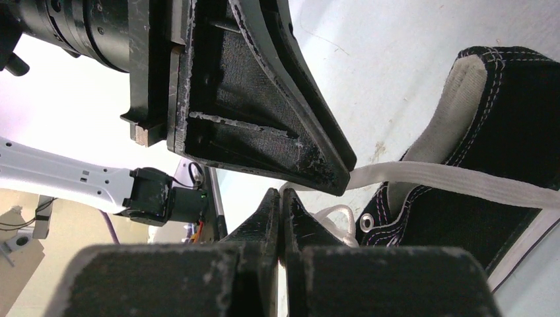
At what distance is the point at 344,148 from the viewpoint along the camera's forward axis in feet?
0.471

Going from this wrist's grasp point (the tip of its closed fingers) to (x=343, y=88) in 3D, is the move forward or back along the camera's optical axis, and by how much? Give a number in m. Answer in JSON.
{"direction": "forward", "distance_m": 0.134}

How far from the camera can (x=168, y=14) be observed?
0.368 ft

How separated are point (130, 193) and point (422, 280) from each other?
0.480m

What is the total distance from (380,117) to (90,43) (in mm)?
202

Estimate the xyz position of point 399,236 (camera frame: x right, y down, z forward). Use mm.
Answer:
(59, 39, 142)

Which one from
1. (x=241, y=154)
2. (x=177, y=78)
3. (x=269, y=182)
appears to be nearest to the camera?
(x=177, y=78)

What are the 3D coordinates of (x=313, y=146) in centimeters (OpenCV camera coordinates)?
(1.4, -0.6, 13.0)

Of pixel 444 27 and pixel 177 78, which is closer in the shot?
pixel 177 78

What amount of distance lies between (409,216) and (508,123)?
0.194 feet

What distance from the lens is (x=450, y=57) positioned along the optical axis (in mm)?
195

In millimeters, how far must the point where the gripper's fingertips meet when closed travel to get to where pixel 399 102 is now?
134

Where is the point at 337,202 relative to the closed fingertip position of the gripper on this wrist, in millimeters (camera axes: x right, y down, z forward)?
(50, 21, 108)

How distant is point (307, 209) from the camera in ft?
0.954

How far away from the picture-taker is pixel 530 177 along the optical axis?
117mm

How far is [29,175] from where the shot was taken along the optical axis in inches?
13.94

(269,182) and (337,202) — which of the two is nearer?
(337,202)

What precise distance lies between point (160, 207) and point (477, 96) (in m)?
0.463

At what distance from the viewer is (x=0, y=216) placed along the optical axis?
63.3 centimetres

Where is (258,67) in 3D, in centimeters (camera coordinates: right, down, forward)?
(-1.0, -3.9, 12.0)

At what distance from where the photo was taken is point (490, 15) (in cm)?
17.8

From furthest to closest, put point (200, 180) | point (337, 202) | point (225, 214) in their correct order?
1. point (200, 180)
2. point (225, 214)
3. point (337, 202)

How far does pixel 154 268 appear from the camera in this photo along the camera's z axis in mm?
33

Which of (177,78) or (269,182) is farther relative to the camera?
(269,182)

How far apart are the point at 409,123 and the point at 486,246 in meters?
0.107

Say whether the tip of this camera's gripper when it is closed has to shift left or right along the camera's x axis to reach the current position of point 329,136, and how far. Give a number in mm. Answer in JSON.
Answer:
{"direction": "right", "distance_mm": 23}

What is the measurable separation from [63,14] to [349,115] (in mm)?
217
